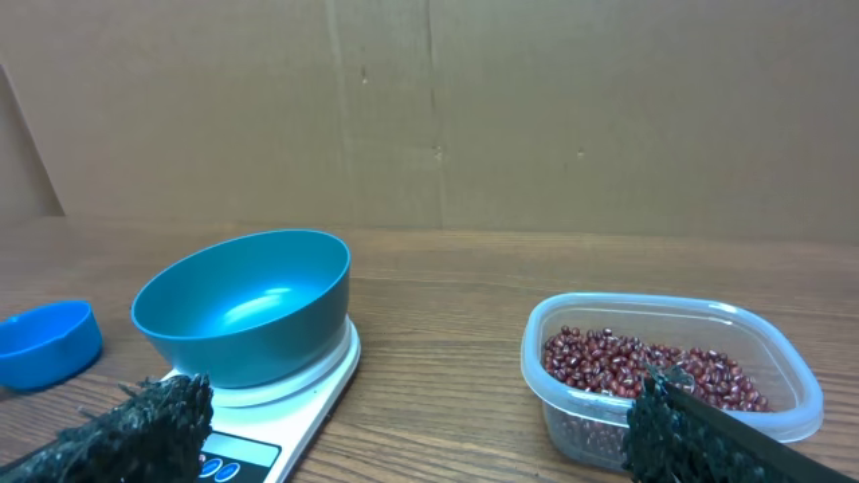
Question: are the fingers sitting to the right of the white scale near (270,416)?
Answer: yes

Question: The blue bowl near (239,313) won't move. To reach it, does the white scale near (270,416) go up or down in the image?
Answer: up

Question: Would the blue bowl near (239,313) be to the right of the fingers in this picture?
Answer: no

